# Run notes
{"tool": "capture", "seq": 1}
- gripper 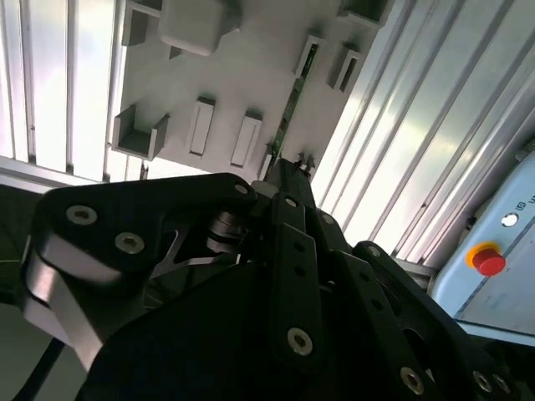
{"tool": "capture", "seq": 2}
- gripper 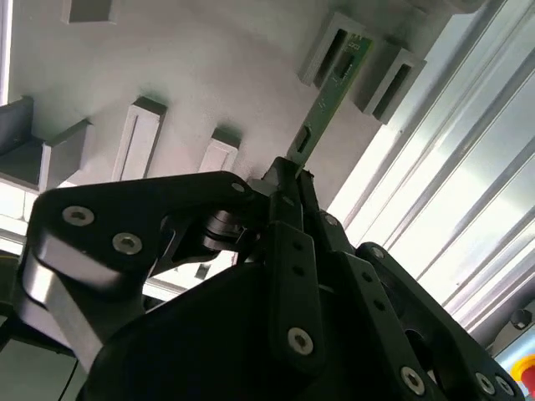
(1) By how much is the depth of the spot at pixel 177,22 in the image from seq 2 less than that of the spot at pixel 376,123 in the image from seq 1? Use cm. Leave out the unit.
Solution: 16.6
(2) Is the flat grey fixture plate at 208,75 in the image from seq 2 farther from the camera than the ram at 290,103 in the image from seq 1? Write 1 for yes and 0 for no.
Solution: 0
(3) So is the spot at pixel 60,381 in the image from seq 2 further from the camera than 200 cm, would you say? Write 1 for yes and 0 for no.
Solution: 0
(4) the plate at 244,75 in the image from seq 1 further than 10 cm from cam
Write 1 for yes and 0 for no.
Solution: 1
